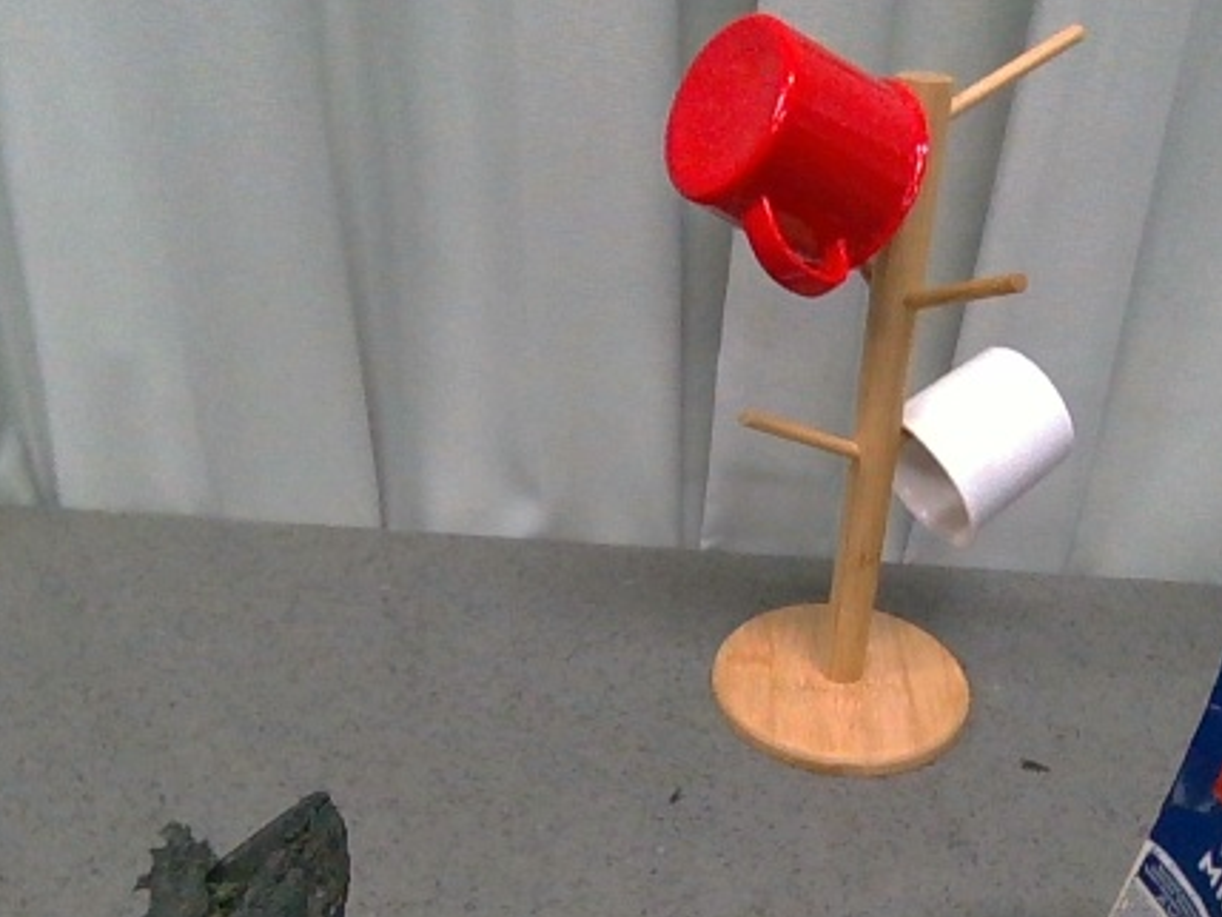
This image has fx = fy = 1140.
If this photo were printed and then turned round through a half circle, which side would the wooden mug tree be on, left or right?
Left.
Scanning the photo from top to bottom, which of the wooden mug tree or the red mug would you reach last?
The wooden mug tree.
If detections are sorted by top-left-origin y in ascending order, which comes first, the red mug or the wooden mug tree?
The red mug.
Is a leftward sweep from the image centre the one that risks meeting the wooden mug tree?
No.
